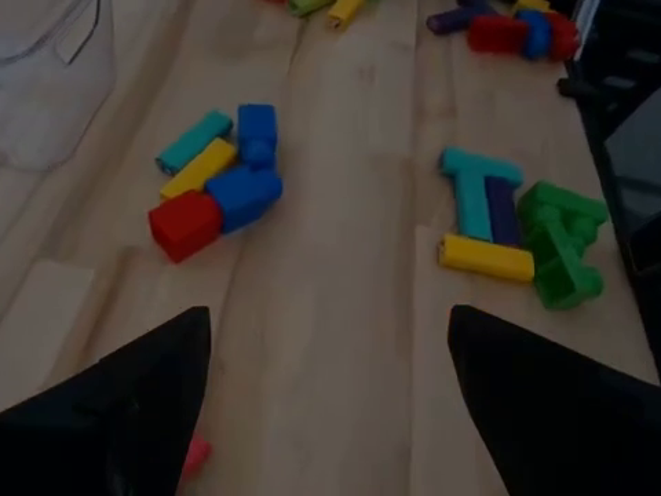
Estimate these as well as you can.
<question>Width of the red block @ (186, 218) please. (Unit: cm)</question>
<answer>Around 5.1 centimetres across.</answer>
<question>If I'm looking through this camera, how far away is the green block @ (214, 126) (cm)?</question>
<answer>About 39.0 centimetres from the camera.</answer>
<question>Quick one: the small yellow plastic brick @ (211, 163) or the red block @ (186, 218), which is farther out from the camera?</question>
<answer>My answer is the small yellow plastic brick.</answer>
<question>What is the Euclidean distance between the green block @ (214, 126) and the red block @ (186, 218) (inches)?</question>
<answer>Around 4.5 inches, point to point.</answer>
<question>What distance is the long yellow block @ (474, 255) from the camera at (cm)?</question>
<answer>Somewhere near 35.8 centimetres.</answer>
